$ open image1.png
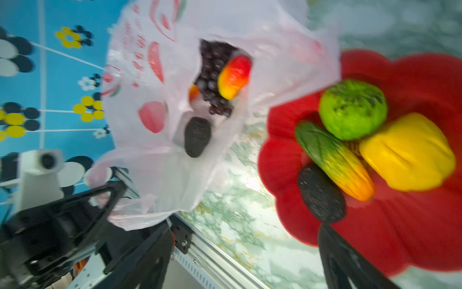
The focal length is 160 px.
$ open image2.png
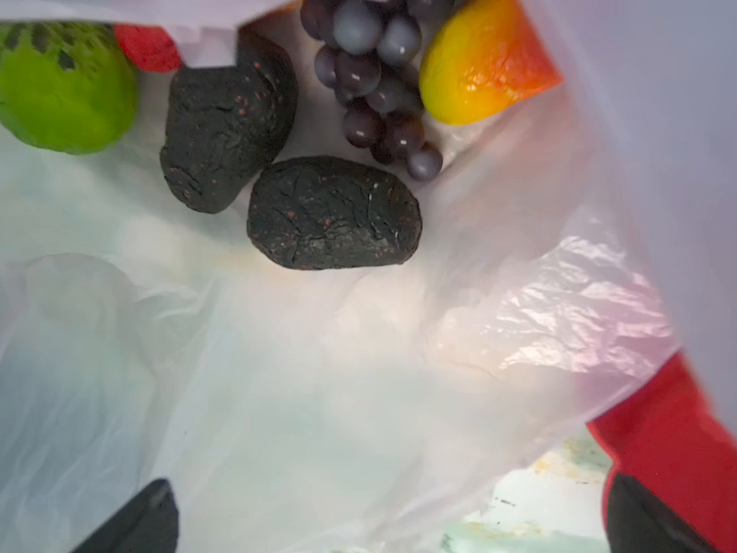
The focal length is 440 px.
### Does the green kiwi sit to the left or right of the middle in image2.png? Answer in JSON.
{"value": "left"}

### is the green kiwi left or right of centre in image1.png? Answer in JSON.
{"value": "right"}

